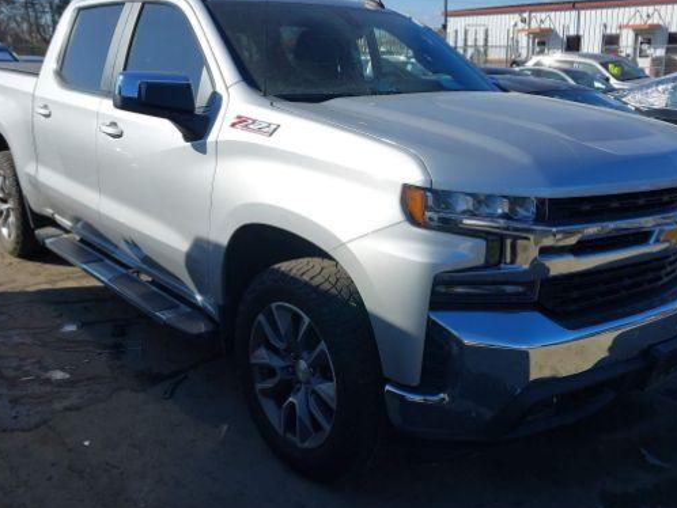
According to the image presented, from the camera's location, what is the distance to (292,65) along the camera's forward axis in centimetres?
330

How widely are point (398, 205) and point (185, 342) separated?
2349 mm

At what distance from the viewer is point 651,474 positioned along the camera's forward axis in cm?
303

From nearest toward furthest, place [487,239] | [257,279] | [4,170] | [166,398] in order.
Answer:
[487,239], [257,279], [166,398], [4,170]

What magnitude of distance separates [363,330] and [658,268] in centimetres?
117

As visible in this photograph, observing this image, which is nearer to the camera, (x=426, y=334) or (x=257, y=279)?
(x=426, y=334)

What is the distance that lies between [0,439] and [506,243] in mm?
2376

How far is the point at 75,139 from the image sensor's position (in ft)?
13.7

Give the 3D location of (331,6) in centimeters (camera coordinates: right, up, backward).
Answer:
(-4, 136, -392)

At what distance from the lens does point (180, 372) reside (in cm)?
388

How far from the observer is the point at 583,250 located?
2.39m

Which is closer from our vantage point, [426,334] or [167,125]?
[426,334]

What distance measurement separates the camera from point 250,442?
323 centimetres

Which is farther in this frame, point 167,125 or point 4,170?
point 4,170

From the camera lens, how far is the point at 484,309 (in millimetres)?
2282

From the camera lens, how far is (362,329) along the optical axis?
248 cm

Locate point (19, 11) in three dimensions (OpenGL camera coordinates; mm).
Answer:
(-19083, 14541, -43306)

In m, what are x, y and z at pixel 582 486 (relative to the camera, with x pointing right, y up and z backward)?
(1.00, -0.95, -2.94)

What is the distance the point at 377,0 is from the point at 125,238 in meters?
2.11

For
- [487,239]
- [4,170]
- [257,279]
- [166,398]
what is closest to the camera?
[487,239]

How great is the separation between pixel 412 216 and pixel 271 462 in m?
1.38

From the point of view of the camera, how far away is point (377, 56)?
3.74m

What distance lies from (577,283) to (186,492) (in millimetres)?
1700
